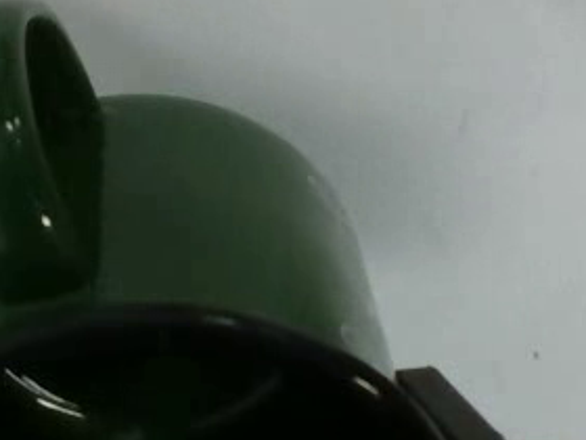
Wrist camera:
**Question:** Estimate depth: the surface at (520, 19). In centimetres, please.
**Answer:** 27.0

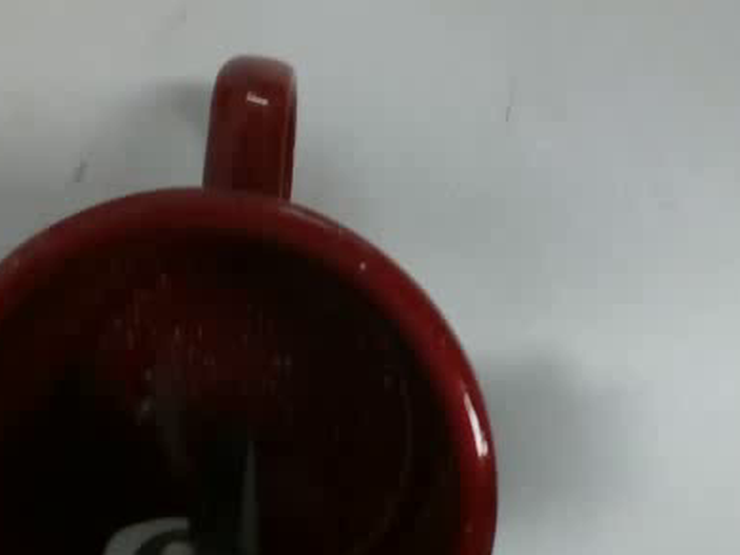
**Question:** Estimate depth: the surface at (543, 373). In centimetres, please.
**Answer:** 27.8

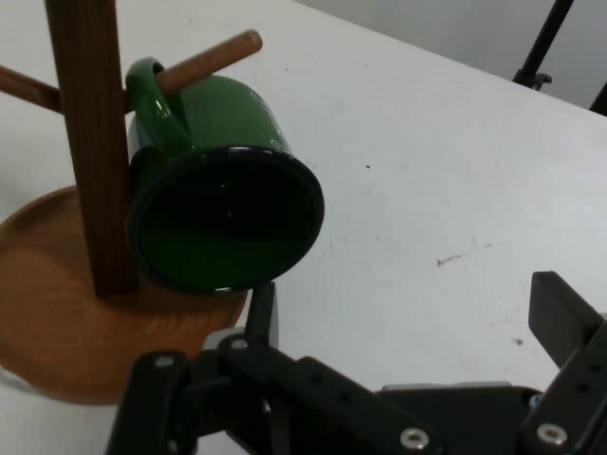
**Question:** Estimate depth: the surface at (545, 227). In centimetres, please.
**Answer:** 45.1

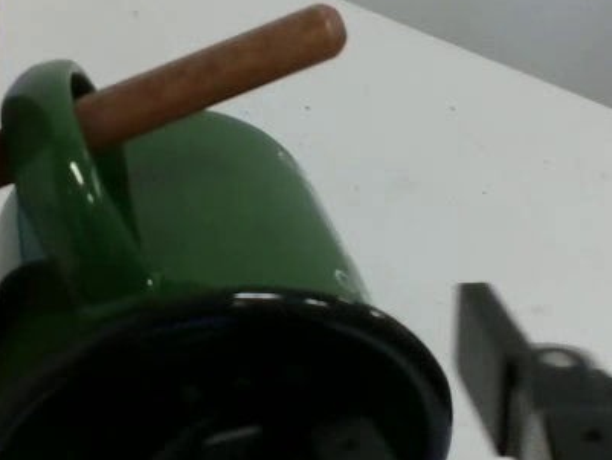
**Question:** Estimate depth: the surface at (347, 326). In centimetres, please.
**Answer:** 15.6

